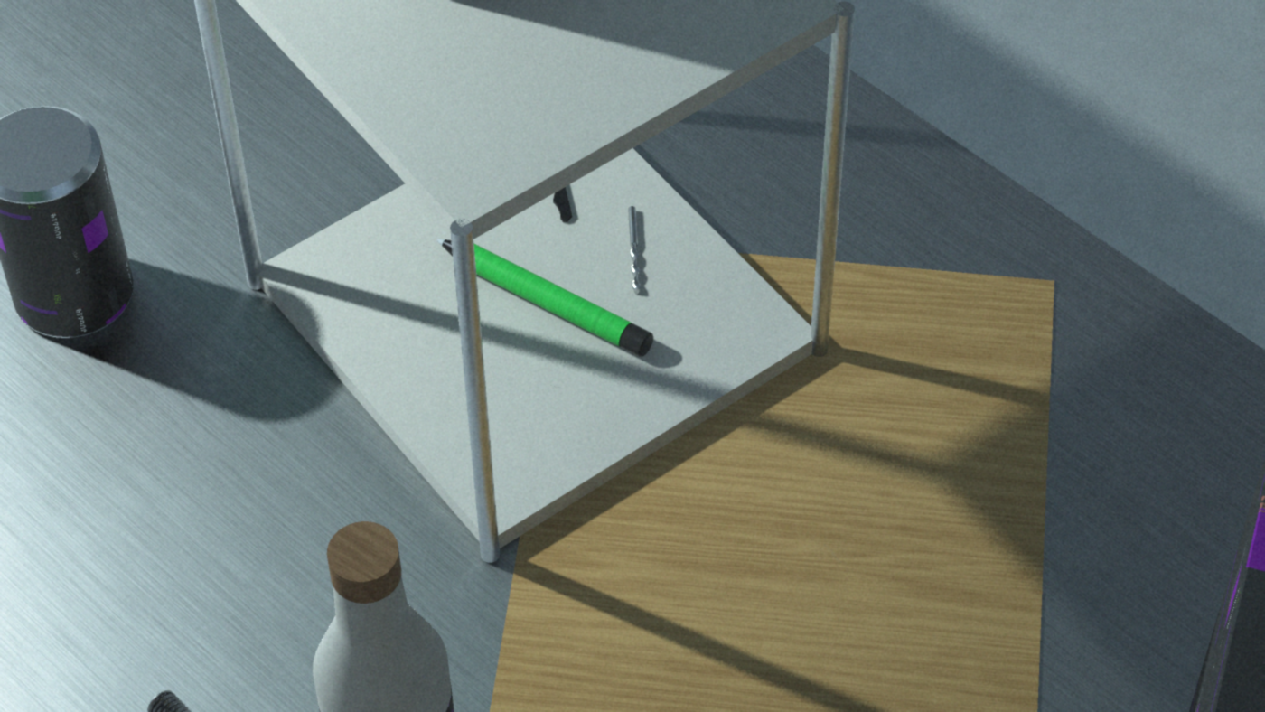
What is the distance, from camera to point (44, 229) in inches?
57.45

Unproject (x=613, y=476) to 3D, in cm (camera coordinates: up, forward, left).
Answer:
(-6.3, 147.7, 1.0)

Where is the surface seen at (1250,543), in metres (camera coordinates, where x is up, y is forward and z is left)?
(-0.074, 1.120, -0.245)

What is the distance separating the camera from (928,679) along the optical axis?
1.404 meters

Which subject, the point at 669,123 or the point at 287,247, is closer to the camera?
the point at 669,123

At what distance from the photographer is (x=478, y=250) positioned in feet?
5.039

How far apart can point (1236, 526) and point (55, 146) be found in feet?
2.100

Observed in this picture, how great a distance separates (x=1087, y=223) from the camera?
271.4 cm

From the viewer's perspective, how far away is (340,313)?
1.529 m

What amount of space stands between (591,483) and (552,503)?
0.025m

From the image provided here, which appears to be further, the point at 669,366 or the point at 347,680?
the point at 669,366

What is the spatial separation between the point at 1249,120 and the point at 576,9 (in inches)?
63.24

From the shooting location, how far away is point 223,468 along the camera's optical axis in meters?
1.486

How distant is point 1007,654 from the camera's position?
1412 millimetres

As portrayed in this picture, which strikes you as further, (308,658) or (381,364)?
(381,364)

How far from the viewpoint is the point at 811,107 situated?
163.5 cm

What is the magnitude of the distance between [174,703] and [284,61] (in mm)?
446
